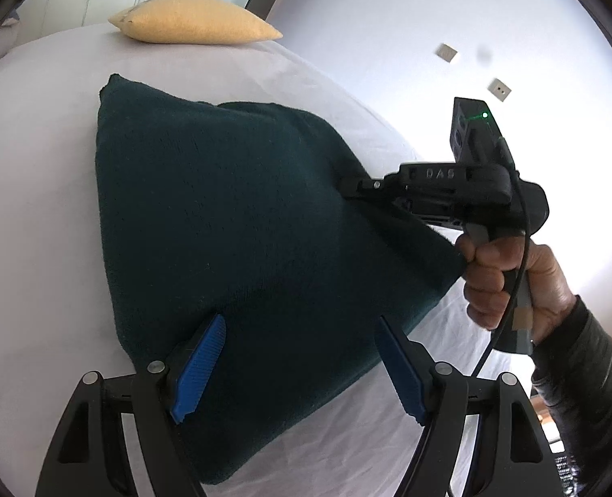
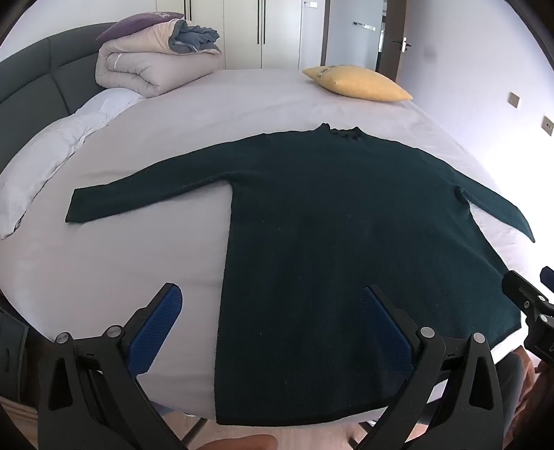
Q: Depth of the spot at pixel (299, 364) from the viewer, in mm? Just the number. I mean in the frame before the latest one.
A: 119
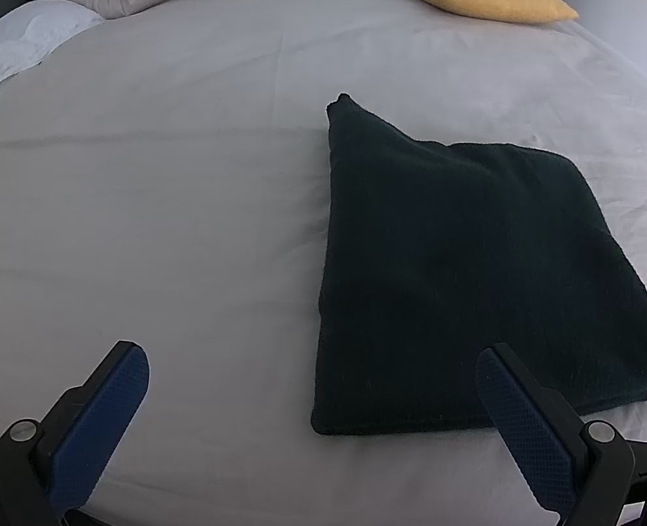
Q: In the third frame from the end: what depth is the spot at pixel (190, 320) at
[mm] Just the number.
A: 104
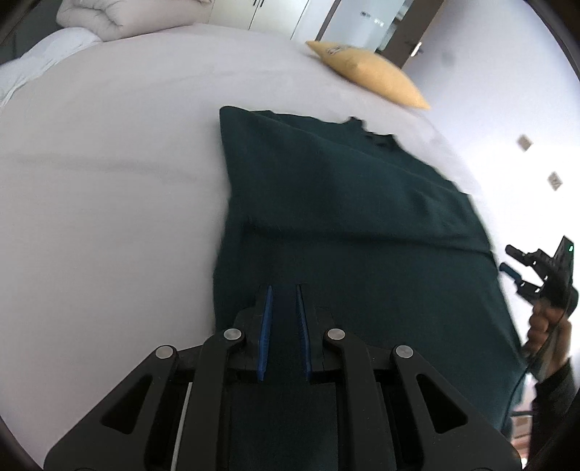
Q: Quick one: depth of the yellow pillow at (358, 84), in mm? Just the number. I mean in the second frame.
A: 832
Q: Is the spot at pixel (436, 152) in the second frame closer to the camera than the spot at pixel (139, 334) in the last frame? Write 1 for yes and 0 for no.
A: 0
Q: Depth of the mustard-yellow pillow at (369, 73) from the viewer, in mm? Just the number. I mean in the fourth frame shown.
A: 578
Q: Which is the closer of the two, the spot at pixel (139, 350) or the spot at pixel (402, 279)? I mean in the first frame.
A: spot at pixel (139, 350)
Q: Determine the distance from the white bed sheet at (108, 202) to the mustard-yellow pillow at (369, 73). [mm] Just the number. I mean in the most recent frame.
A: 814
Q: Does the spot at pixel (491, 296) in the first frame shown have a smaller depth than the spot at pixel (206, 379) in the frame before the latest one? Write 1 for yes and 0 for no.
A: 1
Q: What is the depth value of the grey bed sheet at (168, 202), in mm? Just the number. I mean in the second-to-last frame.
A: 345
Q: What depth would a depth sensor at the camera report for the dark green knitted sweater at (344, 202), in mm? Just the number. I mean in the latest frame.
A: 196
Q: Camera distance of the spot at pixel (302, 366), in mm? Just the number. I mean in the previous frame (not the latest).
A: 249
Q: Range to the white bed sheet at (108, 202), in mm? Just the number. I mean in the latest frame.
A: 140
